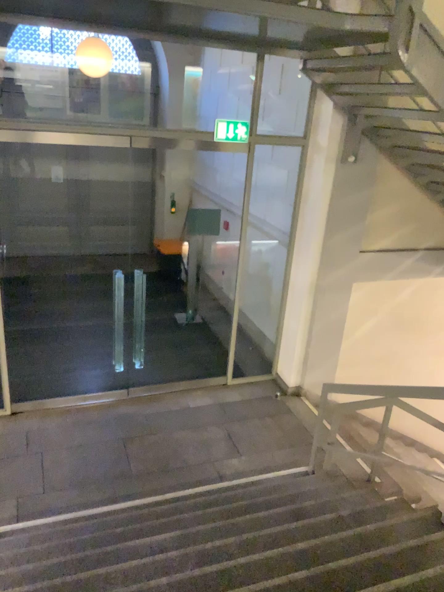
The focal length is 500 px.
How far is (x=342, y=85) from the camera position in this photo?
4391mm

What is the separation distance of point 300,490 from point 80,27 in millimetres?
3928

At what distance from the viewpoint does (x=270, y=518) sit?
327 cm

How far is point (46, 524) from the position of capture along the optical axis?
11.8ft

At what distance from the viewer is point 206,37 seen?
403 centimetres

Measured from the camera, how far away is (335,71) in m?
4.20

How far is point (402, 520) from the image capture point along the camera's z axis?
306 cm

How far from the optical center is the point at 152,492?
4168 mm

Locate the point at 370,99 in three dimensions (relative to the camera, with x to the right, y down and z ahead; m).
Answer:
(1.33, -1.69, 4.41)

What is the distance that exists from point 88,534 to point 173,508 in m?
0.65

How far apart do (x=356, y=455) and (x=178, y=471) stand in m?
1.70

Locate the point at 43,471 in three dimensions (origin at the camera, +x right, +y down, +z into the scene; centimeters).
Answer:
(-160, 165, 448)

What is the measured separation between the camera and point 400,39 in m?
3.21

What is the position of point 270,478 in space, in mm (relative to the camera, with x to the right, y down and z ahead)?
(424, 1622, 4246)

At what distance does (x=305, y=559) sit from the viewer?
262 centimetres
